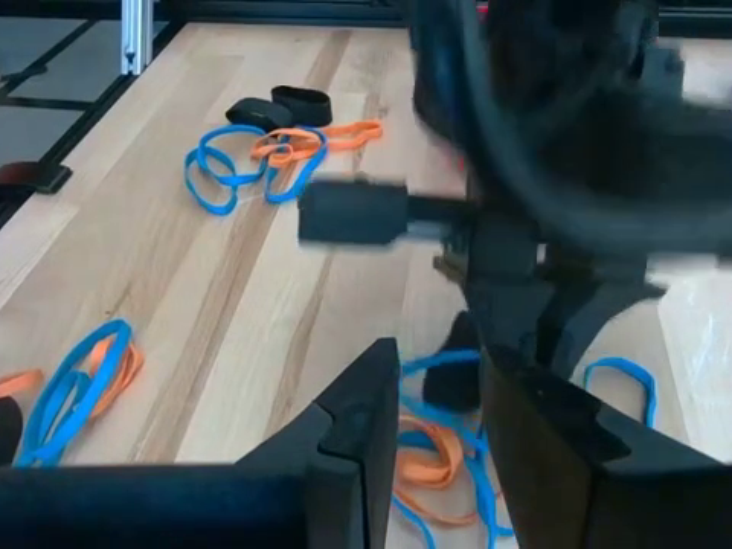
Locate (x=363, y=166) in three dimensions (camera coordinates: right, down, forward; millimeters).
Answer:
(-1, -79, 364)

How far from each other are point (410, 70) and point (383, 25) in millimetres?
101

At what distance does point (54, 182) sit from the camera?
1.199 feet

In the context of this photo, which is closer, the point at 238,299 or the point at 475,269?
the point at 475,269

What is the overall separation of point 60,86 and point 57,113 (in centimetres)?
25.6

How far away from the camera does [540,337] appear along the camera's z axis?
18.5 centimetres

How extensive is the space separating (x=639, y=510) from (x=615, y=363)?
0.719 ft

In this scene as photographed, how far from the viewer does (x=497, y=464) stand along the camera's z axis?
0.090 m

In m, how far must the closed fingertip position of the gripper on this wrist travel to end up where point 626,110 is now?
0.077

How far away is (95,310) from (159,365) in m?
0.061

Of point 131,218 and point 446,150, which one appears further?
point 446,150

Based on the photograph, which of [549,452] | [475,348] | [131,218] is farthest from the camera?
[131,218]

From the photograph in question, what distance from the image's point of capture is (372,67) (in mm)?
458

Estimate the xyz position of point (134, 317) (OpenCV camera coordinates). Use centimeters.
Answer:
(-13.1, 2.5, 28.8)

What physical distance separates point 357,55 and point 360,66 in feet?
0.070

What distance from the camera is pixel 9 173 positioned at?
0.376 metres

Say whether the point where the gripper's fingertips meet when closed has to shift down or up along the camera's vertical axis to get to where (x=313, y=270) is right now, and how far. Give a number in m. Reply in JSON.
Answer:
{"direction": "up", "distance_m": 0.021}

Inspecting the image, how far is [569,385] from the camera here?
8.3 centimetres

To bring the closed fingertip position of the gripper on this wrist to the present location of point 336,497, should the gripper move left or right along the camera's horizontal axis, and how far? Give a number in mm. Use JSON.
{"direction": "left", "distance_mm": 20}

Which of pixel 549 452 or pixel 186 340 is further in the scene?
pixel 186 340

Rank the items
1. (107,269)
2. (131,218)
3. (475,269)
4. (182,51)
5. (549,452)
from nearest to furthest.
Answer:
(549,452) < (475,269) < (107,269) < (131,218) < (182,51)

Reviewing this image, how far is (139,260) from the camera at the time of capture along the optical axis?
0.317m

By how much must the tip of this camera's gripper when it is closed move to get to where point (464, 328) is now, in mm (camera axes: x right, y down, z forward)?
(32, 8, 135)

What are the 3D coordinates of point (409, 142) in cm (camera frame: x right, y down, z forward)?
(3.4, -10.1, 37.9)

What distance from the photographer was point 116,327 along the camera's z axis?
0.907ft

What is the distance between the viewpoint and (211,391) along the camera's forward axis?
25.4 centimetres

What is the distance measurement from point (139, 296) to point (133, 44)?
301 millimetres
